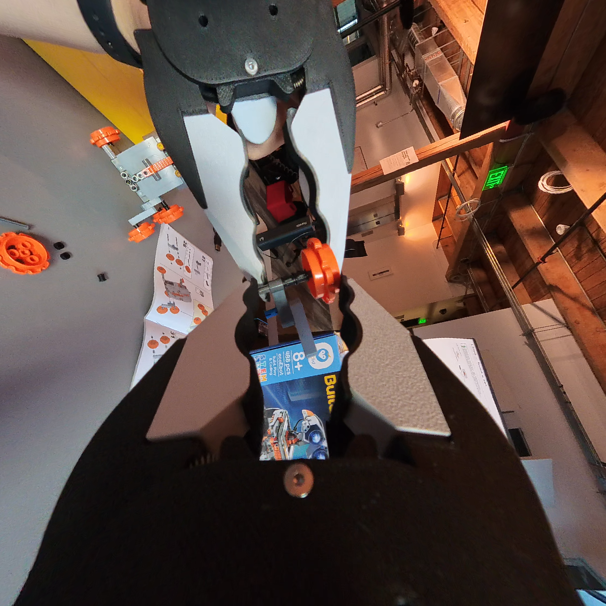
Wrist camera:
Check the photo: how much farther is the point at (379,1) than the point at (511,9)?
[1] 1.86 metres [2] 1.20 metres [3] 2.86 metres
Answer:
[3] 2.86 metres
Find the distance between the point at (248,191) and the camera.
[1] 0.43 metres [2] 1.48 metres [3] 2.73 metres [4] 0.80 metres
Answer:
[3] 2.73 metres
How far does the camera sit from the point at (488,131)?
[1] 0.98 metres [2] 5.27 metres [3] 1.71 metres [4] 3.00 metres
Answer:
[4] 3.00 metres
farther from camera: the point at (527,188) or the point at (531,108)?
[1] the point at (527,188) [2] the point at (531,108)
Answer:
[1] the point at (527,188)
